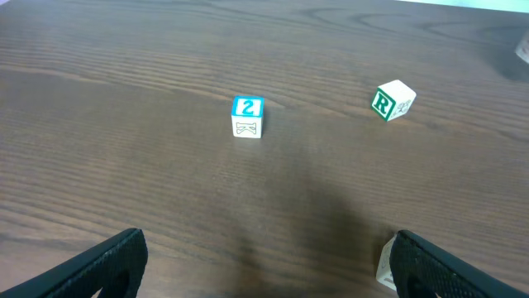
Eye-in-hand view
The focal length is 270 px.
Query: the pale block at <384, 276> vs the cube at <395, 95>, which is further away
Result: the cube
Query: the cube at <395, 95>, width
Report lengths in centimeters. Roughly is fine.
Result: 4 centimeters
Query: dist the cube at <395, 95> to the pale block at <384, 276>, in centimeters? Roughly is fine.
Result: 18 centimeters
